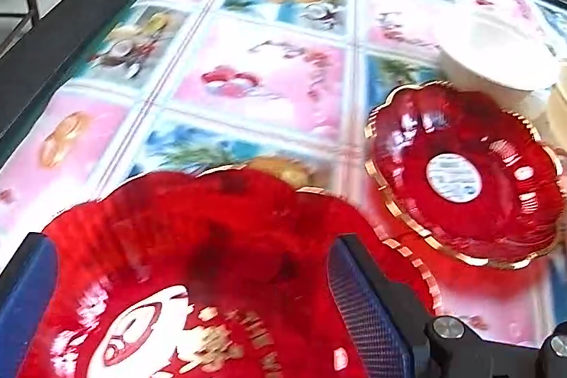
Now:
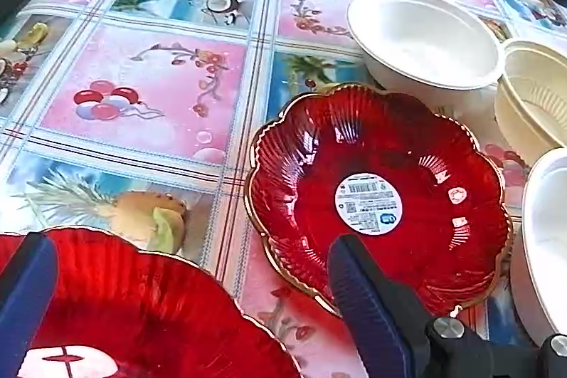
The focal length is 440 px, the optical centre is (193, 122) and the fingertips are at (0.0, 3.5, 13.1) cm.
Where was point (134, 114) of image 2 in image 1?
[257, 95]
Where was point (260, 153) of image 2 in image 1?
[373, 128]
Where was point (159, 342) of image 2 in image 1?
[298, 276]
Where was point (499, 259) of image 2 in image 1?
[557, 227]
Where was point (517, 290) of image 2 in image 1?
out of view
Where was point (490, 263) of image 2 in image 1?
[550, 229]
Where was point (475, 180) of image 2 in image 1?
[536, 164]
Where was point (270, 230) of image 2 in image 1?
[390, 188]
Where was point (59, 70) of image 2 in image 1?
[184, 53]
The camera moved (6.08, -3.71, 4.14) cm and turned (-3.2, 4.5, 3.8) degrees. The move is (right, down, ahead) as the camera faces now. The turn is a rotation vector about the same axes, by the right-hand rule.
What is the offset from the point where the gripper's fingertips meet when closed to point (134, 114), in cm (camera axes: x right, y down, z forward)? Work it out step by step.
Same point in image 1: (257, 95)
Lens distortion: small
With the camera's turn undone = (257, 95) rotated by (3.2, -4.5, -3.8) degrees = (220, 68)
Disparity in x = 220 - 134 = 86 px
Pixels from centre = 220 - 193 = 27 px
Depth = (focal length × move right - pixels from centre × move ahead) / disparity = (440 × 6.08 - 27 × 4.14) / 86 = (2675.2 - 111.78) / 86 = 2563.42 / 86 = 29.8 cm
Right of the camera = (x - centre x) × depth / focal length = (134 - 193) × 29.8 / 440 = -4.0 cm
Down from the camera = (y - centre y) × depth / focal length = (114 - 122) × 29.8 / 440 = -0.5 cm
Offset = (right, down, depth) - fingertips = (-4.0, -0.5, 29.8) - (0.0, 3.5, 13.1) = (-4.0, -4.0, 16.7) cm
Between the fingers? no
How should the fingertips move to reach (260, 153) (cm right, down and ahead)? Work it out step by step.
Same point in image 1: (373, 128)
Lens distortion: too large to triangulate
Depth by eye ≈ 24.3 cm
Right of the camera = (x - centre x) × depth / focal length = (260 - 193) × 24.3 / 440 = 3.7 cm
Down from the camera = (y - centre y) × depth / focal length = (153 - 122) × 24.3 / 440 = 1.7 cm
Offset = (right, down, depth) - fingertips = (3.7, 1.7, 24.3) - (0.0, 3.5, 13.1) = (3.7, -1.8, 11.2) cm
Between the fingers? no
